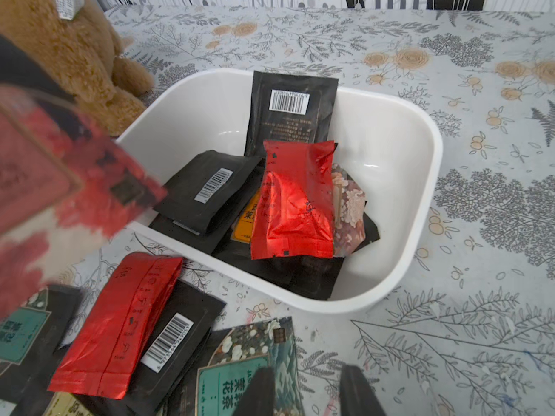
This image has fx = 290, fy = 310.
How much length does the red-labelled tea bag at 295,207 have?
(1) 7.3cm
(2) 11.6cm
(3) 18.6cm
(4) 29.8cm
1
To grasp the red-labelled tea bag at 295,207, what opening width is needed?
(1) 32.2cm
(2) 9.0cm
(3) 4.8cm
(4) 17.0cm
3
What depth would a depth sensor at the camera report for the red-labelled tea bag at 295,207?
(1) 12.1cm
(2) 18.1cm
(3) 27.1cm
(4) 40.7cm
2
